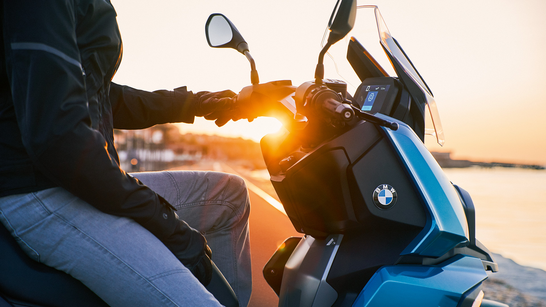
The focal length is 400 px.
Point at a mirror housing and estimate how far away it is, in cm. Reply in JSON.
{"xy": [221, 38], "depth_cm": 131.5}
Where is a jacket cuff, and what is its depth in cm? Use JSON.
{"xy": [184, 104], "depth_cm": 142.8}
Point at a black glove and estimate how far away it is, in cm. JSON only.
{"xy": [191, 251], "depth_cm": 98.7}
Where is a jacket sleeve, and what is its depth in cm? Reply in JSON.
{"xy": [150, 106], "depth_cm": 139.2}
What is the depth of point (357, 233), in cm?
107.7
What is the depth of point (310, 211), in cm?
113.8
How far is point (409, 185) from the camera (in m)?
1.023
